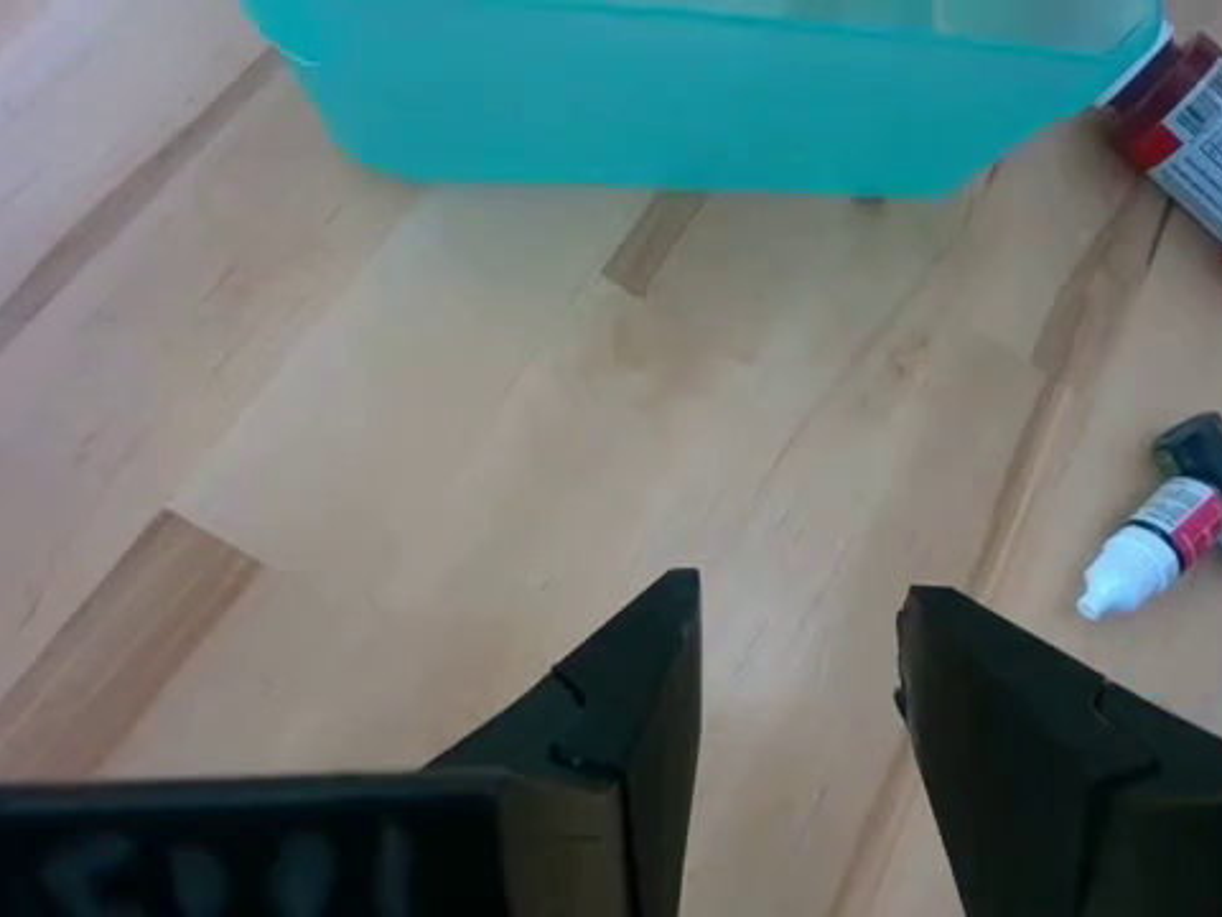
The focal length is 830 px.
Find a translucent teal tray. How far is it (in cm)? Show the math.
Location: (833, 98)
Edges: (314, 98), (1093, 98)
Size in the image = 1093 - 314 = 779 px
Real size ≈ 16.9 cm
Distance = focal length * real size / size in the image = 830 * 16.9 / 779 = 18.0 cm
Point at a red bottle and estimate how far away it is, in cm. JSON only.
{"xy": [1205, 136], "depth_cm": 22.9}
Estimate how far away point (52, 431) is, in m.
0.163
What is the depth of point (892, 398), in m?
0.215
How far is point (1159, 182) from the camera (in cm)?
24.9
